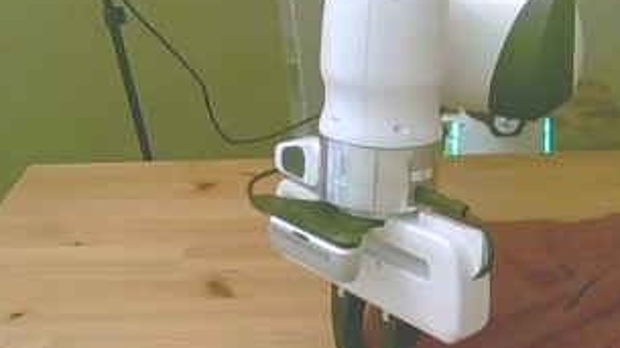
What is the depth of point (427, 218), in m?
0.545
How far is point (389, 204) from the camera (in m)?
0.543
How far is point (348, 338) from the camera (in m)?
0.641
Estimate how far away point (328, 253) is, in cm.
61.4
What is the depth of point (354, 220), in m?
0.563
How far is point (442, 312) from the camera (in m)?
0.534
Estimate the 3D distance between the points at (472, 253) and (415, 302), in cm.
5.8
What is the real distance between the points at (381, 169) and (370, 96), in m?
0.049
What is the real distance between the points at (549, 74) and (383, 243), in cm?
16.7
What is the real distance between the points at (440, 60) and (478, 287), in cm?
15.3
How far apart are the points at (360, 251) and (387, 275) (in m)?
0.030
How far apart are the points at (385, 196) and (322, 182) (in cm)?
5.0
